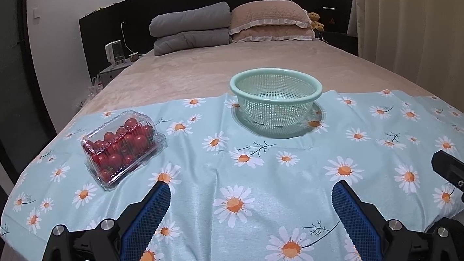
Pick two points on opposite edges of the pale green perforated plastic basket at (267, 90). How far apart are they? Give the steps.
True span ≈ 15.8 cm
Edges: (234, 94), (315, 100)
Span in the image = √((315 - 234)² + (100 - 94)²) = 81 px
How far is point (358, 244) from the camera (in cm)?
7.2
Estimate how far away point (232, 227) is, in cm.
23.4
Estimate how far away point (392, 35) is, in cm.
118.9
